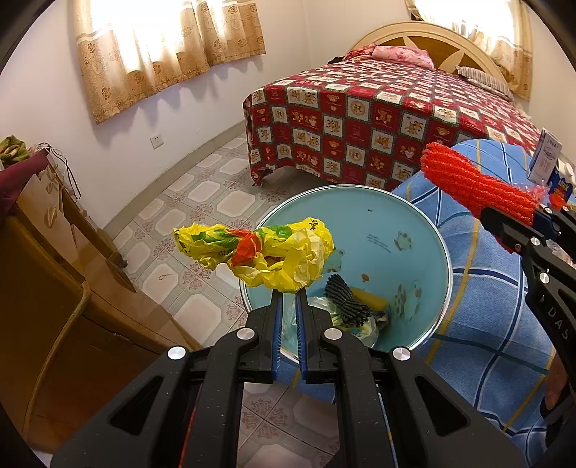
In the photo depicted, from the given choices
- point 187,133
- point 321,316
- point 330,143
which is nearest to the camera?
point 321,316

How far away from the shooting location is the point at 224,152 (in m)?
1.624

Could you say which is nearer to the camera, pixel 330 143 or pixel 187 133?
pixel 330 143

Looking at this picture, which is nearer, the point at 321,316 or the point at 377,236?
the point at 321,316

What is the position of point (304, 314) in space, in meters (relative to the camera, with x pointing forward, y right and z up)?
(0.091, 0.007, -0.033)

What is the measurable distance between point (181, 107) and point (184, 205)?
73.6 cm

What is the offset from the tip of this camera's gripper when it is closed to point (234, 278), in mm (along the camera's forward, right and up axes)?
(765, -225, -140)

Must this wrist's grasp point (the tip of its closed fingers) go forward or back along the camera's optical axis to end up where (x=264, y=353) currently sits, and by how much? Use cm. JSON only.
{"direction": "back", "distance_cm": 6.0}

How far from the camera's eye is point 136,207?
126.8 cm

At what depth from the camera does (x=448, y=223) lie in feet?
0.770

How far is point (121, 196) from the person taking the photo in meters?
1.152

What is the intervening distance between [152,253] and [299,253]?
1187mm

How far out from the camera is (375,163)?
755 millimetres

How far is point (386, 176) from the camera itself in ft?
2.510

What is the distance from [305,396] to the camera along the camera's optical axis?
1.882 feet

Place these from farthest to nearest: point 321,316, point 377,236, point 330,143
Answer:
point 330,143
point 377,236
point 321,316

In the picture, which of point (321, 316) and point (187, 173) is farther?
point (187, 173)

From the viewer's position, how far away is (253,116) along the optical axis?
90.0 cm

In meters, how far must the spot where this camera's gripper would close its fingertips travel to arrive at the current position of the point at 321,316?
0.042

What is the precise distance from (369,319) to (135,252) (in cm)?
125.9

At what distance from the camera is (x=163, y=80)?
976 mm

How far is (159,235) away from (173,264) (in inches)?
10.25

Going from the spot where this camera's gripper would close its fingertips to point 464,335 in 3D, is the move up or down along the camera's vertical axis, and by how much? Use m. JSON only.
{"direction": "down", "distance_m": 0.064}

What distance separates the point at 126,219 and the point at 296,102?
4.256ft

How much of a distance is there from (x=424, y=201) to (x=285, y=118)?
2.362 ft

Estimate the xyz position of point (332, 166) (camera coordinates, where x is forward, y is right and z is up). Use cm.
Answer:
(88.8, 18.6, 29.5)

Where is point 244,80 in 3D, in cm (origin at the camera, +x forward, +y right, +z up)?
(157.8, -38.8, 137.9)
